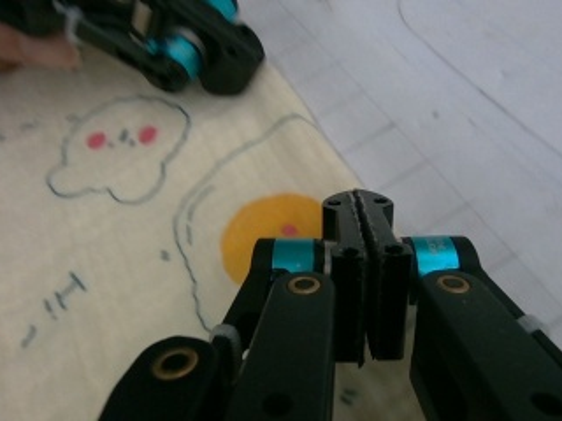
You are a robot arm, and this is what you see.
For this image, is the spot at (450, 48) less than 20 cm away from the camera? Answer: yes
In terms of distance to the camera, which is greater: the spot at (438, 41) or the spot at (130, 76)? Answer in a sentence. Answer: The spot at (130, 76) is more distant.
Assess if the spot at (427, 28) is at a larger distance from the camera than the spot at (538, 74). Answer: yes
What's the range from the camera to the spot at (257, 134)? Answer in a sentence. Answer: It's 14.5 cm away.
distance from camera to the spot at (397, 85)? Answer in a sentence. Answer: I'd estimate 13.8 cm.
